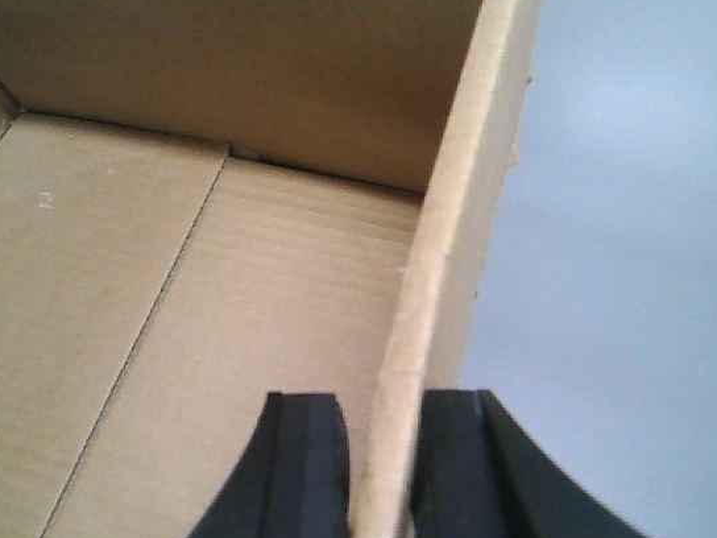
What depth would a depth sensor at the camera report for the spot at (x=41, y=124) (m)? 0.384
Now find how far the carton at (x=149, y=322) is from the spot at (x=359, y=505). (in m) 0.255
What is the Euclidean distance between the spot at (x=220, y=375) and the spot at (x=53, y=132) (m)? 0.187
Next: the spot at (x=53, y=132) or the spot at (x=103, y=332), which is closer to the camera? spot at (x=103, y=332)
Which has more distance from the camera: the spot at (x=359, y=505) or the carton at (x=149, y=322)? carton at (x=149, y=322)
